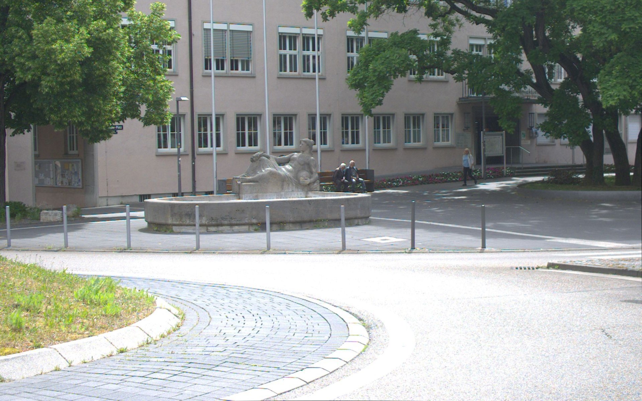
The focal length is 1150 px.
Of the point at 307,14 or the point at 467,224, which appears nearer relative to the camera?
the point at 467,224

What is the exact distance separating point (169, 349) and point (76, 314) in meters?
1.02

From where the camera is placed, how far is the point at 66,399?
7.96m

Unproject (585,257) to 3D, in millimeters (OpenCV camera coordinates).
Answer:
(5229, 1198, 22469)

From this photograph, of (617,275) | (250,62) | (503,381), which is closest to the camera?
(503,381)

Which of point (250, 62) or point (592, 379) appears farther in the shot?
point (250, 62)

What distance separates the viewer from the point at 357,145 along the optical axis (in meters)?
52.5

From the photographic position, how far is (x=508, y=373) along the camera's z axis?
9.35m

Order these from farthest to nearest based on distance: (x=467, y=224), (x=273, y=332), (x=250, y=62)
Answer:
(x=250, y=62)
(x=467, y=224)
(x=273, y=332)

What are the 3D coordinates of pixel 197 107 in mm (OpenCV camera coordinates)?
(-4982, -3649, 47092)

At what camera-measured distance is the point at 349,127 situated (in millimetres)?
51895

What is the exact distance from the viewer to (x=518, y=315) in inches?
513

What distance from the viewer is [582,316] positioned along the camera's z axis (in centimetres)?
1295

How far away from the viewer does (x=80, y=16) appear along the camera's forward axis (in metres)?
33.7

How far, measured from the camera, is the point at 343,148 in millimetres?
51669

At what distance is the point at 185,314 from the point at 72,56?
19946 mm

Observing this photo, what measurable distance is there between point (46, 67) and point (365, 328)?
22.2 m

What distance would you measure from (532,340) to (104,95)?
2473 cm

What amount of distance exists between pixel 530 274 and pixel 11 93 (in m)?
21.8

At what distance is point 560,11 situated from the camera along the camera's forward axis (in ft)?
140

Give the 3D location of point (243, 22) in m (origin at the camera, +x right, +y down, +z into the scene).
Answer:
(-3.18, -7.28, 48.28)

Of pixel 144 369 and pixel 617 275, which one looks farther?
pixel 617 275

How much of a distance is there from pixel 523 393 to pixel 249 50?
135 feet
